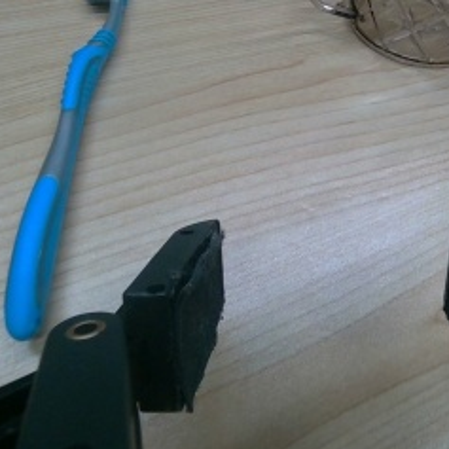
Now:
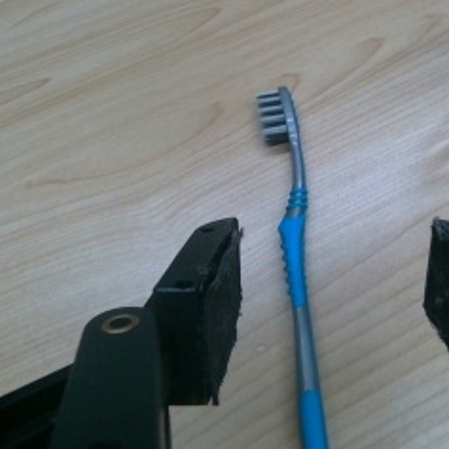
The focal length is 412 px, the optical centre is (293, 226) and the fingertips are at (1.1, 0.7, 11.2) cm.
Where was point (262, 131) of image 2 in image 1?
[91, 2]
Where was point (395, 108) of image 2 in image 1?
[229, 5]
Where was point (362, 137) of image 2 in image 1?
[192, 19]
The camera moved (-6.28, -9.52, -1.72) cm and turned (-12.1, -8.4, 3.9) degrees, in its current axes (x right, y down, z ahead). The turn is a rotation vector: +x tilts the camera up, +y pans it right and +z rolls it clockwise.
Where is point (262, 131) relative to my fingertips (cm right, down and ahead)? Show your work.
In image 1: (91, 2)
Lens distortion: small
With the camera's turn undone = (91, 2) rotated by (12.1, 8.4, -3.9) degrees = (120, -92)
Shift in y = -92 - 131 = -223 px
Pixels from centre = -92 - 226 = -318 px
Depth = (focal length * move down - pixels from centre * move ahead) / shift = (412 * (-9.52) - (-318) * (-1.72)) / (-223) = (-3922.24 - 546.96) / (-223) = -4469.2 / (-223) = 20.0 cm
Right of the camera = (x - centre x) * depth / focal length = (262 - 293) * 20.0 / 412 = -1.5 cm
Down from the camera = (y - centre y) * depth / focal length = (131 - 226) * 20.0 / 412 = -4.6 cm
Offset = (right, down, depth) - fingertips = (-1.5, -4.6, 20.0) - (1.1, 0.7, 11.2) = (-2.6, -5.3, 8.8) cm
Between the fingers? no
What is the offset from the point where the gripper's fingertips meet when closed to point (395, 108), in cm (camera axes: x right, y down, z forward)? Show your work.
In image 1: (229, 5)
Lens distortion: small
With the camera's turn undone = (229, 5) rotated by (12.1, 8.4, -3.9) degrees = (265, -115)
Shift in y = -115 - 108 = -223 px
Pixels from centre = -115 - 226 = -341 px
Depth = (focal length * move down - pixels from centre * move ahead) / shift = (412 * (-9.52) - (-341) * (-1.72)) / (-223) = (-3922.24 - 586.52) / (-223) = -4508.76 / (-223) = 20.2 cm
Right of the camera = (x - centre x) * depth / focal length = (395 - 293) * 20.2 / 412 = 5.0 cm
Down from the camera = (y - centre y) * depth / focal length = (108 - 226) * 20.2 / 412 = -5.8 cm
Offset = (right, down, depth) - fingertips = (5.0, -5.8, 20.2) - (1.1, 0.7, 11.2) = (3.9, -6.5, 9.0) cm
Between the fingers? no
